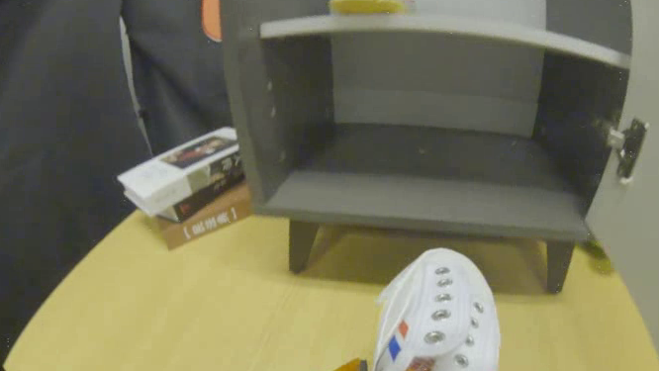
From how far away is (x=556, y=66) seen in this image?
0.36 m

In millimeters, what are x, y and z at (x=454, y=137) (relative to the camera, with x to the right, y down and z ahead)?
(190, -92, 475)

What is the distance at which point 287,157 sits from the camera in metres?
0.37

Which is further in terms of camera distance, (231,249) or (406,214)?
(231,249)

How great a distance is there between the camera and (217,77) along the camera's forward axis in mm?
762

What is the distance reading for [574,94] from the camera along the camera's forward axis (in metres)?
0.31

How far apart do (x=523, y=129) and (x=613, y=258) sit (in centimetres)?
34.8

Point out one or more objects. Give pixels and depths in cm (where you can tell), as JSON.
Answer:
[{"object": "wooden floor", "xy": [190, 348], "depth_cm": 29.5}, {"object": "white sneaker", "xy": [441, 324]}, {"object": "grey shoe cabinet", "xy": [426, 62], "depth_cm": 47.7}]

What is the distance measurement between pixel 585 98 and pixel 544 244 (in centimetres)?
26.5

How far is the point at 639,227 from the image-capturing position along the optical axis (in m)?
0.17

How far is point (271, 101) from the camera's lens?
12.82 inches

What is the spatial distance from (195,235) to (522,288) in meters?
0.49

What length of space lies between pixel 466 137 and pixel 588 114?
0.21 m

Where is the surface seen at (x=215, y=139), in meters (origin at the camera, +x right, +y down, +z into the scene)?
(-0.221, -0.108, 0.602)

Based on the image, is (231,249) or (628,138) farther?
(231,249)

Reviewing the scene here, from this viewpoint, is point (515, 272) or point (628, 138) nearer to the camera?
point (628, 138)

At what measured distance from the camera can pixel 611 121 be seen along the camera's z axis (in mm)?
222

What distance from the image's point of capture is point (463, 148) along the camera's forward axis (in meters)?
0.43
